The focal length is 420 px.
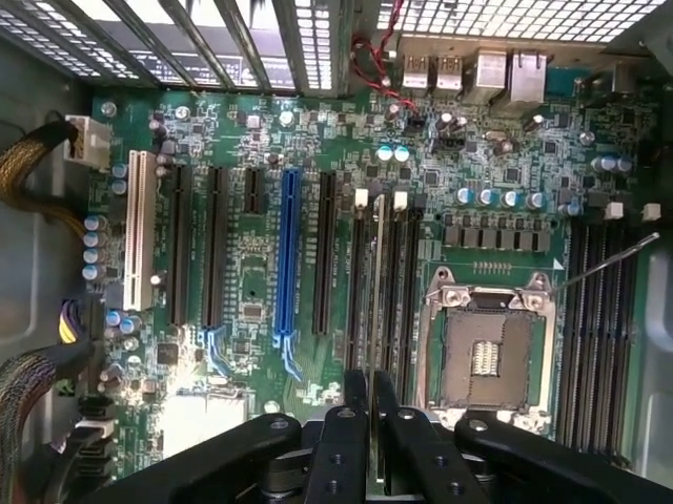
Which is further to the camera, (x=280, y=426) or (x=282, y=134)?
(x=282, y=134)

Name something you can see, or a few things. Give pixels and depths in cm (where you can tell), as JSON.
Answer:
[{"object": "processor socket", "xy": [489, 352], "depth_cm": 23.6}, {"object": "ram", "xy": [376, 273]}]

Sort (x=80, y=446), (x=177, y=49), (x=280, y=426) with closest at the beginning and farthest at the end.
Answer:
(x=280, y=426) < (x=177, y=49) < (x=80, y=446)

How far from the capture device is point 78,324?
20.2 centimetres

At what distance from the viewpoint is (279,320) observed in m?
0.23

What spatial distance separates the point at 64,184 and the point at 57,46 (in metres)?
0.07

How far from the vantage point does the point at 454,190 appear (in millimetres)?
234

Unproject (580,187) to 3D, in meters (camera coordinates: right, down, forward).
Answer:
(0.140, -0.040, 0.234)

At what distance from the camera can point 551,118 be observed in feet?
0.77

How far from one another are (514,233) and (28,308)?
0.26 m

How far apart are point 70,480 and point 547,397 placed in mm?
263

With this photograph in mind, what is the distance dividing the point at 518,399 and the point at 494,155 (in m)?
0.14

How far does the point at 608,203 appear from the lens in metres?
0.23

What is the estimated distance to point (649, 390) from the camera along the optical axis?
0.763 feet

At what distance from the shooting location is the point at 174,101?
0.23 m

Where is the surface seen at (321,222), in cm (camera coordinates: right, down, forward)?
(-0.8, -1.9, 22.5)

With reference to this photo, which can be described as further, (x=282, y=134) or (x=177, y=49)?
(x=282, y=134)

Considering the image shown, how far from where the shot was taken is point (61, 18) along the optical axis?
15.9 cm
